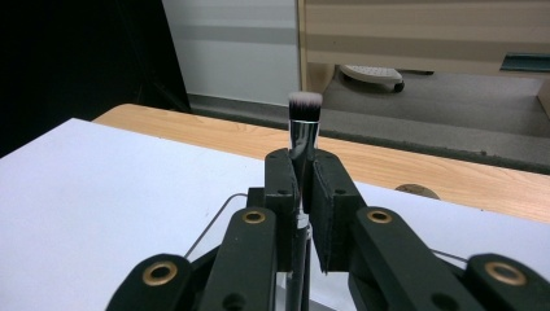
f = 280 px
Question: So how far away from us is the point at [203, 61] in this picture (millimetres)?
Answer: Around 1595 millimetres.

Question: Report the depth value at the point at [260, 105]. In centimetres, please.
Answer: It's roughly 161.4 centimetres from the lens.

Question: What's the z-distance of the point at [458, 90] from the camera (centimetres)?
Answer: About 167.4 centimetres.

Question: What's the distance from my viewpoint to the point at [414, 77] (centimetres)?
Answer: 185.5 centimetres, roughly.

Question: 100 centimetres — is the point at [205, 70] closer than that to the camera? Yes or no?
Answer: No.

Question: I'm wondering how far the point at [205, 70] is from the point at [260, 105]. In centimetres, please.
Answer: Estimated: 37.7 centimetres.

